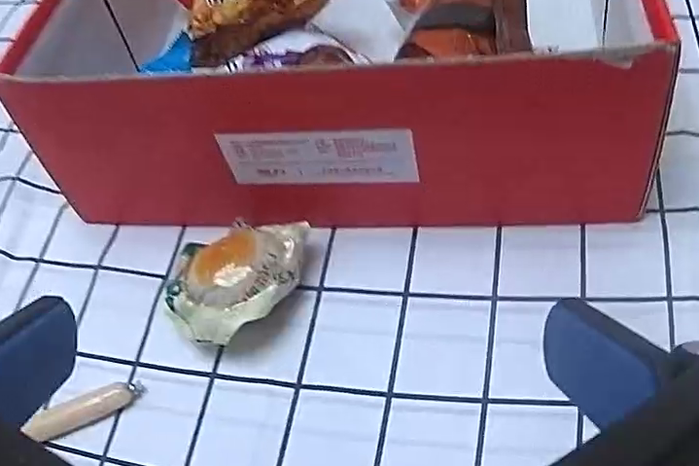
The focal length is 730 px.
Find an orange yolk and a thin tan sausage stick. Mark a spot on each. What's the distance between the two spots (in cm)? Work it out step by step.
Orange yolk: at (236, 274), depth ≈ 28.9 cm
Thin tan sausage stick: at (81, 412), depth ≈ 28.4 cm
Gap across the image ≈ 9.2 cm
Depth gap = 28.9 − 28.4 = 0.5 cm
Straight-line distance = √(gap across the image² + depth gap²) = √(9.2² + 0.5²) = 9.2 cm
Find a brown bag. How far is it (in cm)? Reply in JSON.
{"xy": [471, 14], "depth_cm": 28.4}
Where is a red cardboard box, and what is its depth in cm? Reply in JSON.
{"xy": [523, 106], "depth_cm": 25.1}
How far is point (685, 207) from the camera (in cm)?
29.9
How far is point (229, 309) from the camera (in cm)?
28.4
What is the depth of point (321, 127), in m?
0.275
